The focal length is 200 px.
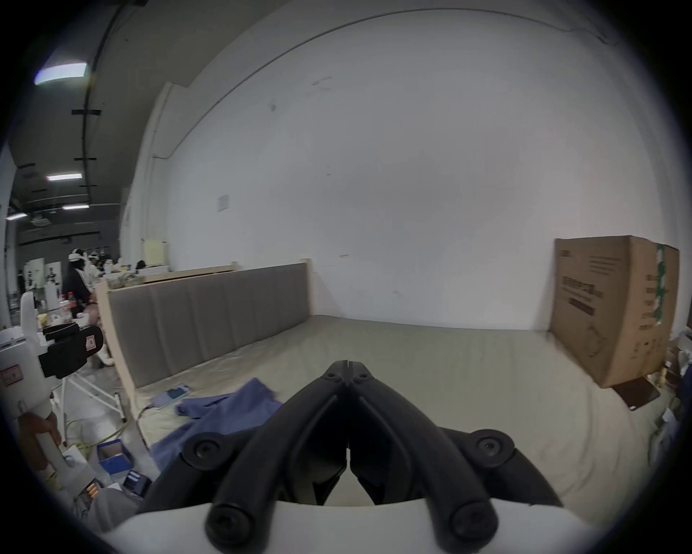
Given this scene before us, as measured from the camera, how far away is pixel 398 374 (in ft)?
2.080

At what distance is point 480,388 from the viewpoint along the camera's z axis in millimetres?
479

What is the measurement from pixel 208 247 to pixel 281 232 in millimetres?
1217

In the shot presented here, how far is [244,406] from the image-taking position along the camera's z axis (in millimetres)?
452

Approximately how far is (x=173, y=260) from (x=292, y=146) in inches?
112.06

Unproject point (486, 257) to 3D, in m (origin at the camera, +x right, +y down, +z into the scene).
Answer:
(0.736, -0.106, 0.908)

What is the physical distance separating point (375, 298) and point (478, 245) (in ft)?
2.162

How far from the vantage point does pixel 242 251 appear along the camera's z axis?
170.7 centimetres

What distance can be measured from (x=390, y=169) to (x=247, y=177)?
129.3cm

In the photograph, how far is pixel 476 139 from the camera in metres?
0.817

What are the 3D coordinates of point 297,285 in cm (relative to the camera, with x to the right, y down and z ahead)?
(-29.8, 5.1, 124.4)

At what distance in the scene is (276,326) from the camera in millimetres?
1070

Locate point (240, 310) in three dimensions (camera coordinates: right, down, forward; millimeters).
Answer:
(-484, 150, 864)

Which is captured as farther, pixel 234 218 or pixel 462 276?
pixel 234 218

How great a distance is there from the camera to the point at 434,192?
983 mm

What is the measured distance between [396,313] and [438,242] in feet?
1.549

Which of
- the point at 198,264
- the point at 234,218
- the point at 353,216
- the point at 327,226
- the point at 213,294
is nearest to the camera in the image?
the point at 213,294

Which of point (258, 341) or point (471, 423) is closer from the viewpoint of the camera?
point (471, 423)

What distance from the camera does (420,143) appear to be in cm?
96.4

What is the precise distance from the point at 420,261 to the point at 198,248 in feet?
8.156

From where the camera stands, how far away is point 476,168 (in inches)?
33.76

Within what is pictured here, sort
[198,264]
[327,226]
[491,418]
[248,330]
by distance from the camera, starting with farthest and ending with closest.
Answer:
[198,264] → [327,226] → [248,330] → [491,418]

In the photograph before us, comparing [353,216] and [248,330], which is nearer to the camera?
[248,330]
